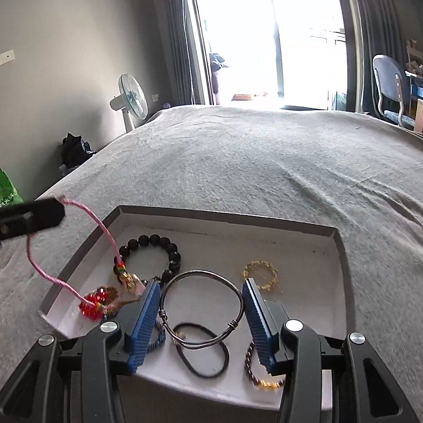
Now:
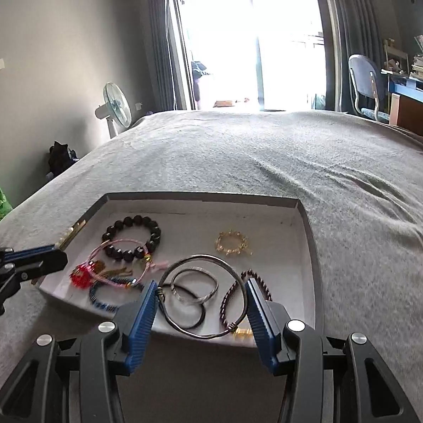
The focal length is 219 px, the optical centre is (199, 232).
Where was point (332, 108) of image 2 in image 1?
[353, 108]
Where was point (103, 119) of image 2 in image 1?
[119, 111]
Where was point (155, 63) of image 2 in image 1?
[172, 54]
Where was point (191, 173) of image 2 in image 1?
[213, 181]
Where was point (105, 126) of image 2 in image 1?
[120, 118]
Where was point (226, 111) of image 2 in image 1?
[247, 107]
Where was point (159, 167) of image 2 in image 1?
[178, 172]
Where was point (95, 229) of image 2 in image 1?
[106, 247]
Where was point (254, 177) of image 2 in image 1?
[283, 190]
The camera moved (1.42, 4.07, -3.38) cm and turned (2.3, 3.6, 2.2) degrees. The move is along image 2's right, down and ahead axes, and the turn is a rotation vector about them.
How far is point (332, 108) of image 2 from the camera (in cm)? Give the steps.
Match in image 1: (353, 108)
Lens distortion: too large to triangulate
Depth by eye ≈ 173.5 cm
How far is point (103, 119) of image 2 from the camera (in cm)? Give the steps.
Match in image 1: (119, 111)
Lens distortion: too large to triangulate
Depth by eye ≈ 163.8 cm
